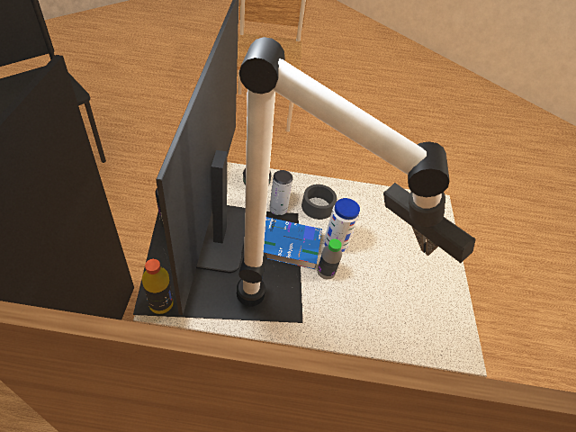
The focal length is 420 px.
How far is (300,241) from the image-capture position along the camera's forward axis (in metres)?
1.121

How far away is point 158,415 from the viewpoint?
0.535 meters

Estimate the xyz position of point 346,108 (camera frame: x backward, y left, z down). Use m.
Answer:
(-0.564, -0.078, -0.142)

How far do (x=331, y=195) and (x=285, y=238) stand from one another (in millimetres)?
209

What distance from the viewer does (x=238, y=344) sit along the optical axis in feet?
1.252

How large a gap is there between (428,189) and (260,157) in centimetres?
25.7

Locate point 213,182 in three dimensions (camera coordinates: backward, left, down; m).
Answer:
(-0.939, 0.166, -0.075)

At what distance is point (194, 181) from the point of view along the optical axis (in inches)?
30.02

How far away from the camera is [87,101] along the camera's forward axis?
2.208 m

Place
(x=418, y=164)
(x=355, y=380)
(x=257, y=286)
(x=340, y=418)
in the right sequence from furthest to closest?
1. (x=257, y=286)
2. (x=418, y=164)
3. (x=340, y=418)
4. (x=355, y=380)

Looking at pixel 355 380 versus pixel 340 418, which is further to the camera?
pixel 340 418

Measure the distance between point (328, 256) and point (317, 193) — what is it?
28.6 centimetres

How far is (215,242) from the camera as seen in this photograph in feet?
3.630

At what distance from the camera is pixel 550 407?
0.380 meters

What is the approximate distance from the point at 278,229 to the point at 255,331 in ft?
0.954

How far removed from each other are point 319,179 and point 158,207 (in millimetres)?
508

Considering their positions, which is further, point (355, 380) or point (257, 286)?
point (257, 286)

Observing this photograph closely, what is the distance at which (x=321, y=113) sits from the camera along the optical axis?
0.568 m

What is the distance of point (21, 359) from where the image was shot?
1.428ft

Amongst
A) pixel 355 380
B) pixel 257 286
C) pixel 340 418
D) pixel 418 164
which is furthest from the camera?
pixel 257 286

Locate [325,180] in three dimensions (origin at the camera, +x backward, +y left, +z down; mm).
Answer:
(-1326, -116, -111)

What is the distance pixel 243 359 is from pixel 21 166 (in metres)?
0.914
